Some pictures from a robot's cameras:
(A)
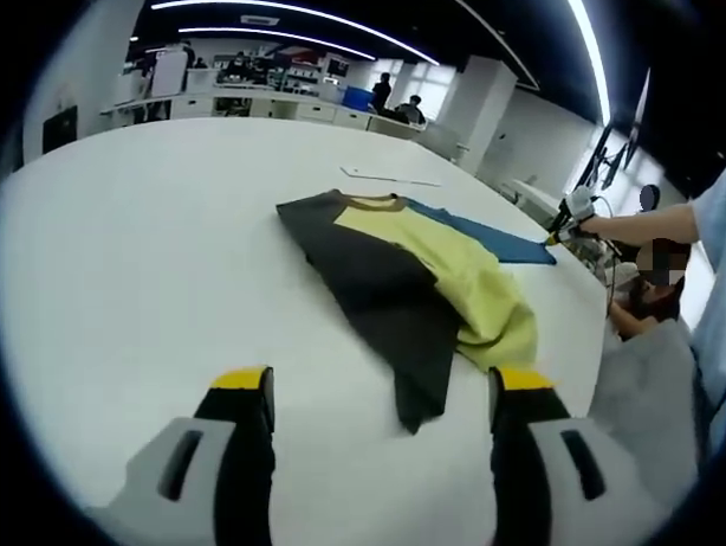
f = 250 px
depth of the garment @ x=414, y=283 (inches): 8.8
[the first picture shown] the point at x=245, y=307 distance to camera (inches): 7.4
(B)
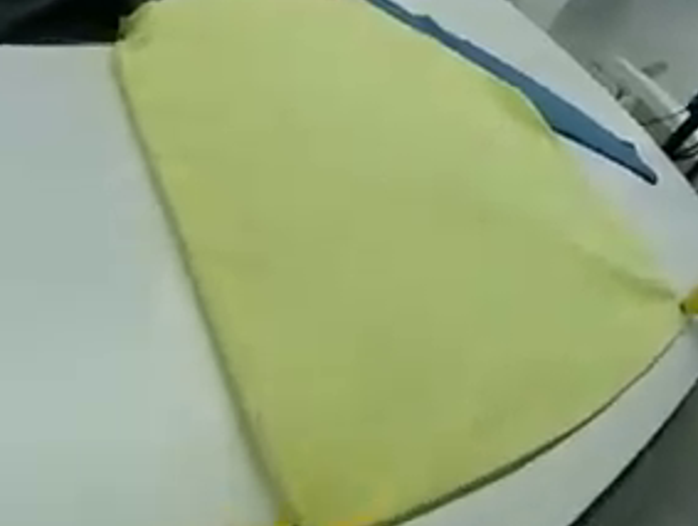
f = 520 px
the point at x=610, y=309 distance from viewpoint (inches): 11.2
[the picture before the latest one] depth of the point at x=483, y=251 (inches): 14.9
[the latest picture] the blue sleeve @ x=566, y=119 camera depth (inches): 20.0
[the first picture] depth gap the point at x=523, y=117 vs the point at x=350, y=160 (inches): 120.9
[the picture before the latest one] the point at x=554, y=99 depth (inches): 114.3
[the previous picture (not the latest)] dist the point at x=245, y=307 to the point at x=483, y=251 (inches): 14.2
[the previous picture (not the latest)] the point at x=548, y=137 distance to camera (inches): 131.6
